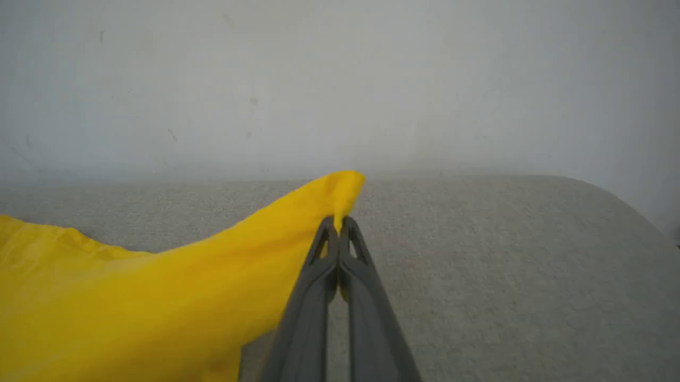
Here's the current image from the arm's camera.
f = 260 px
- which is deeper the spot at pixel (583, 62) or the spot at pixel (542, 114)
- The spot at pixel (542, 114).
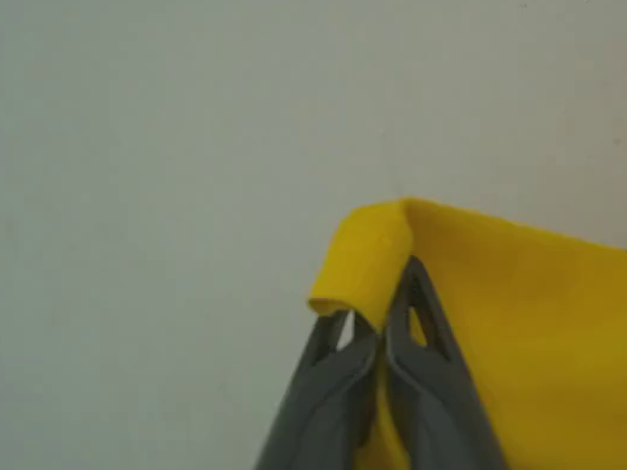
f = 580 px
- which is deeper the spot at pixel (518, 157) or the spot at pixel (221, 247)
- The spot at pixel (221, 247).
